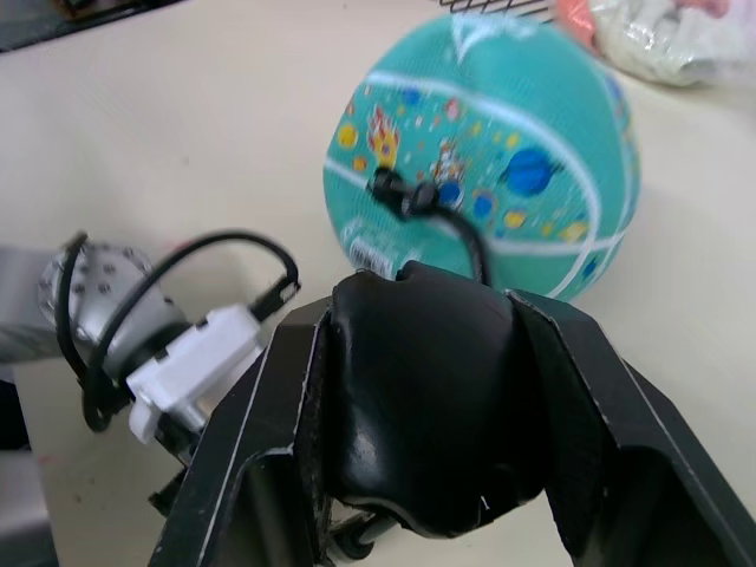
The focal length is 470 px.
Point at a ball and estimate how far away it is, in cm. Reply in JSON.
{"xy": [489, 106], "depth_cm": 22.0}
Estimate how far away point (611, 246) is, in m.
0.256
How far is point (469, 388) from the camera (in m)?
0.073
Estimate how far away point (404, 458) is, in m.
0.068
